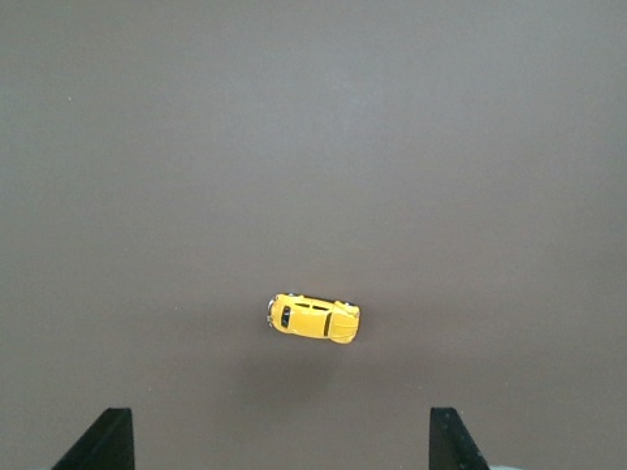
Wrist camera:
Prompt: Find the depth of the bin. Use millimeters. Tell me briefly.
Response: I can't spot any bin.

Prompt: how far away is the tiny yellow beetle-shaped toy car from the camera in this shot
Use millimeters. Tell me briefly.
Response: Roughly 592 mm.

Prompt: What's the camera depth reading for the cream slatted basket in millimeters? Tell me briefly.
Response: I'd need a view that shows the cream slatted basket, and this one doesn't.

